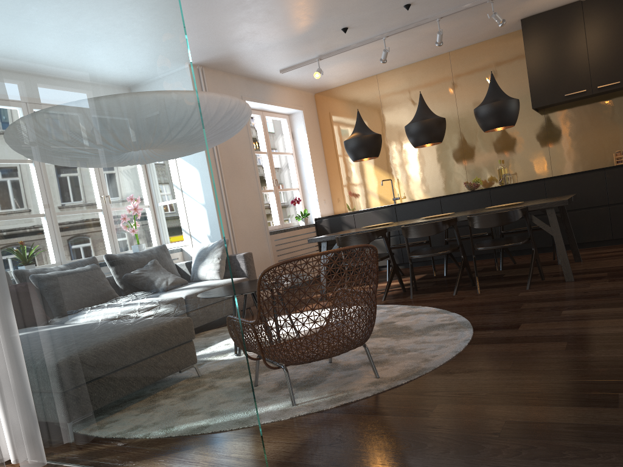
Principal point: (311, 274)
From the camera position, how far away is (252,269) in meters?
5.61

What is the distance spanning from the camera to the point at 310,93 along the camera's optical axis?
27.1 feet

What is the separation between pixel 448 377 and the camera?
263 cm

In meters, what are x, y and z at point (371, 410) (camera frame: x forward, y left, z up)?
(2.37, -0.26, -0.60)

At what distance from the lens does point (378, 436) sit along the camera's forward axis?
6.85ft

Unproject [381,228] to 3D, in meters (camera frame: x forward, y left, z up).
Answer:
(5.24, -0.68, 0.44)

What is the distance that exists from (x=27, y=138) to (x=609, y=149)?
6593mm

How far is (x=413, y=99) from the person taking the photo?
7.63m

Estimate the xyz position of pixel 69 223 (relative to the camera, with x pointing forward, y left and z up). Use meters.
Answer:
(2.06, 0.93, 0.19)

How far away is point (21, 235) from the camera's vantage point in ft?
7.30

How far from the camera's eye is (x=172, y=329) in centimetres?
189

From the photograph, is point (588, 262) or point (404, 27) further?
point (404, 27)

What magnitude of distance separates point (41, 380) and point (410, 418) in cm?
159

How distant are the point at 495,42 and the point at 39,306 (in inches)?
263

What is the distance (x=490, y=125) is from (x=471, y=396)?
341cm

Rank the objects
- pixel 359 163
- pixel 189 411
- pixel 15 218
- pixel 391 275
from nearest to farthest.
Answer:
pixel 189 411
pixel 15 218
pixel 391 275
pixel 359 163

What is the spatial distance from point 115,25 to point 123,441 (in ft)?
5.01

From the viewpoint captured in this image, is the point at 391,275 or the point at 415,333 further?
the point at 391,275

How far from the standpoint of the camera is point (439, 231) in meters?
4.72

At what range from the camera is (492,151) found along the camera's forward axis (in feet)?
23.7

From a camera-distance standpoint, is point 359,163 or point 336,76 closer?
point 336,76

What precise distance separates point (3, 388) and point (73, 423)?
0.31 metres

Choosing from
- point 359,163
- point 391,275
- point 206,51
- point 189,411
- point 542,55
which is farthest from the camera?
point 359,163
